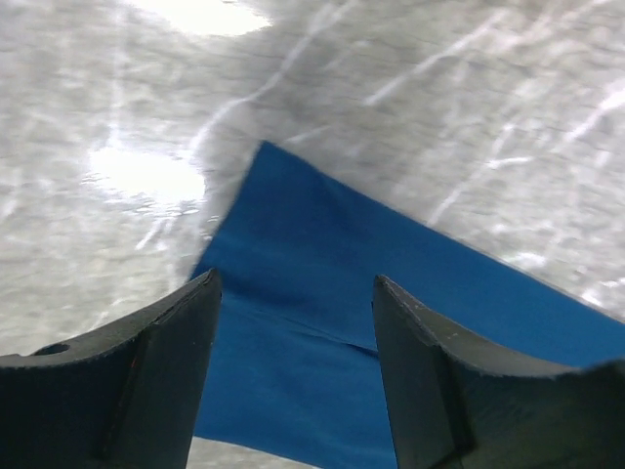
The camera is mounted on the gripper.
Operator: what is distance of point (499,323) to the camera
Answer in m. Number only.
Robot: 0.274
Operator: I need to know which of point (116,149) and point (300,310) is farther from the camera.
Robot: point (300,310)
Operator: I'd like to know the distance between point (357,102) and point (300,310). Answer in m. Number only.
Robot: 0.131
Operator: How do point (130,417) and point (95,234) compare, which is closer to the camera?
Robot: point (130,417)
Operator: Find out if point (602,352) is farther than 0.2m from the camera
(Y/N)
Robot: Y.
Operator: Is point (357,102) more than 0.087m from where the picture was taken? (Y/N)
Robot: Y.
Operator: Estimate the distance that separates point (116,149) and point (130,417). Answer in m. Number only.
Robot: 0.154
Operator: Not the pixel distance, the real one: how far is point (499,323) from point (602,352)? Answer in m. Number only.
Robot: 0.103
